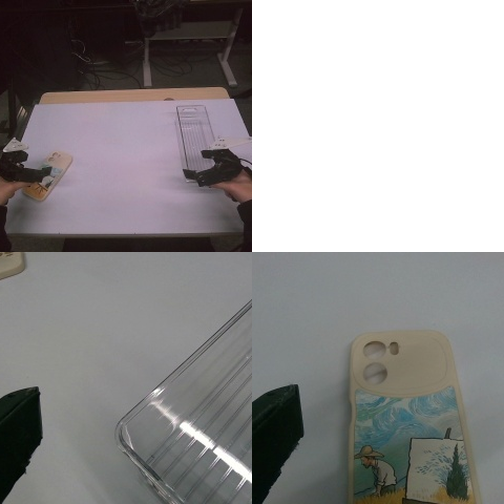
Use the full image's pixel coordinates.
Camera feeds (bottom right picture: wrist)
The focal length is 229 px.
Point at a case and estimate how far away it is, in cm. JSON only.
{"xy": [408, 424], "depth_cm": 16.2}
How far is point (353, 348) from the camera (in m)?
0.191
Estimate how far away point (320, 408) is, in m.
0.180
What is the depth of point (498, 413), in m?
0.180
